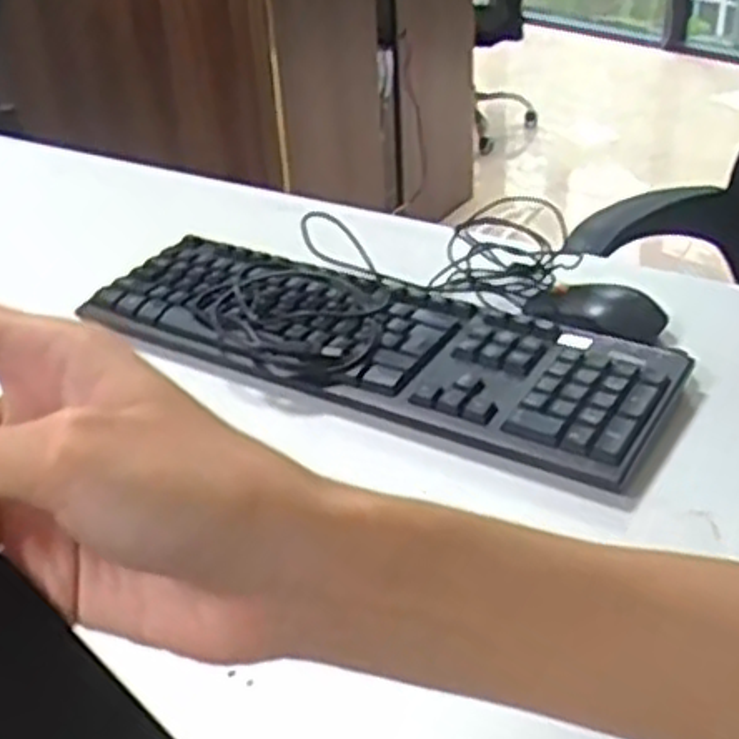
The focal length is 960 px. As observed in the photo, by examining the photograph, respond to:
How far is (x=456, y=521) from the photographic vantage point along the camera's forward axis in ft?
0.90

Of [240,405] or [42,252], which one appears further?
[42,252]

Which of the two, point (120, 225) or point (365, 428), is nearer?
point (365, 428)

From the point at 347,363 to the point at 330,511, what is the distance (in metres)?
0.40

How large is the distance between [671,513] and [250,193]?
580 millimetres

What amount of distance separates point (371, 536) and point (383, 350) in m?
0.41

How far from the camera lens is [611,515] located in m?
0.55

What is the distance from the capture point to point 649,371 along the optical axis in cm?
61.1

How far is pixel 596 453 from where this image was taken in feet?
1.83

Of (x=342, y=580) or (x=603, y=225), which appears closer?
(x=342, y=580)

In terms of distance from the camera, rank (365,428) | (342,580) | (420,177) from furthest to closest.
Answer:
(420,177) → (365,428) → (342,580)

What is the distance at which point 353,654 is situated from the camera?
27.3 cm

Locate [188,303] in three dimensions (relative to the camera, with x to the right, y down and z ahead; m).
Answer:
(-0.138, -0.050, 0.740)

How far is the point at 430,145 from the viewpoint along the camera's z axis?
8.702 feet

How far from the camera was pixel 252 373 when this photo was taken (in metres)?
0.67

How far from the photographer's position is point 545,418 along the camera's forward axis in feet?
1.91

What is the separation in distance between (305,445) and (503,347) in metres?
0.15

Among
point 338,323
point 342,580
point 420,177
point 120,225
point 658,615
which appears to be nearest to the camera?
point 342,580

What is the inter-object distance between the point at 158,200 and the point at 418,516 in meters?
0.83

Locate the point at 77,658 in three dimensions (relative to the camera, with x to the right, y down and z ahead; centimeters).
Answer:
(-8.0, 7.9, 26.7)

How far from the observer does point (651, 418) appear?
1.953 feet

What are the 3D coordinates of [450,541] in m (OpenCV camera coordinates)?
(0.022, 0.048, 0.269)

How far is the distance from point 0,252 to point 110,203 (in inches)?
5.52
